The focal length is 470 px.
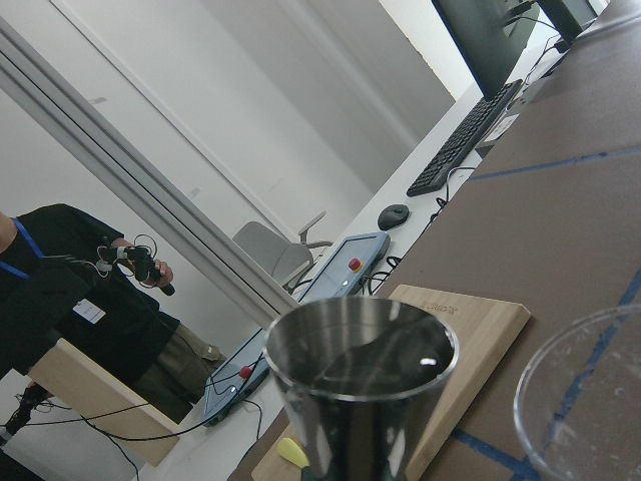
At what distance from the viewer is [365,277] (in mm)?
1060

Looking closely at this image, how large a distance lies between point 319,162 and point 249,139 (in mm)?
436

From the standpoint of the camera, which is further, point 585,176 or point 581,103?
point 581,103

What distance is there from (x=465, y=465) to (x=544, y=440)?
0.923ft

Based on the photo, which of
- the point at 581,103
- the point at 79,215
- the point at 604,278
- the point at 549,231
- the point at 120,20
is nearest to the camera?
the point at 604,278

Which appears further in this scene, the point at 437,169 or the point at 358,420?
the point at 437,169

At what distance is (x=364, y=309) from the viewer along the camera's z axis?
0.21 m

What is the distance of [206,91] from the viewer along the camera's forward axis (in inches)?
99.96

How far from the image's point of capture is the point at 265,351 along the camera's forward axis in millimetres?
178

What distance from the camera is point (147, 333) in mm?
1596

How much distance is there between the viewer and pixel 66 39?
7.529 feet

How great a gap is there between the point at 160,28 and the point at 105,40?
0.933 ft

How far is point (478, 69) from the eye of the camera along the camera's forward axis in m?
0.90

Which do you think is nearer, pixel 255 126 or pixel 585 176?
pixel 585 176

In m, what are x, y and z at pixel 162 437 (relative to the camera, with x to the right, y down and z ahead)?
(-0.404, 0.496, 1.190)

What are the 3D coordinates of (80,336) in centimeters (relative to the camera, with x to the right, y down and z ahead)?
(-79.2, 30.6, 153.4)

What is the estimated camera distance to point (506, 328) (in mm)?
458

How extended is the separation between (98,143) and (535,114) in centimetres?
70.1

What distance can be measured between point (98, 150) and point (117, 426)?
84.3cm

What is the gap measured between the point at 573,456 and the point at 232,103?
2.64m

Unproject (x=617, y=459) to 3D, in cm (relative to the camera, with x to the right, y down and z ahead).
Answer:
(10.0, 7.3, 15.6)

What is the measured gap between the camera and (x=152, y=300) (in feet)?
5.67

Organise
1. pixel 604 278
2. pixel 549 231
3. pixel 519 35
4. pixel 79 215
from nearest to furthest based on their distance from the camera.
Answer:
1. pixel 604 278
2. pixel 549 231
3. pixel 519 35
4. pixel 79 215
